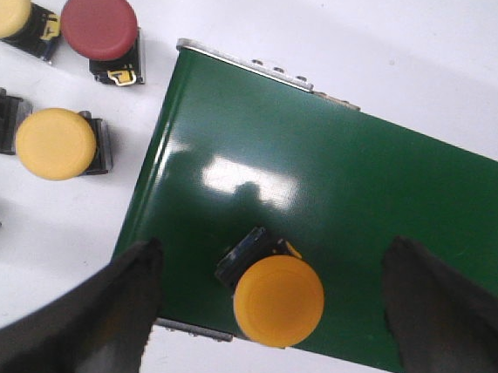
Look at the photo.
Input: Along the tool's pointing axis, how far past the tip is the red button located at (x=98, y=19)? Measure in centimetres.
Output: 14.3 cm
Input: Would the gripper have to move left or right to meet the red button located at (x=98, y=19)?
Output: left
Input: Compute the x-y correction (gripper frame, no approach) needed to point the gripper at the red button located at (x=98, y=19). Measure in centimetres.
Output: 9.0 cm left and 6.7 cm up
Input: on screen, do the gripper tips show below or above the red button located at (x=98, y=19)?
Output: below
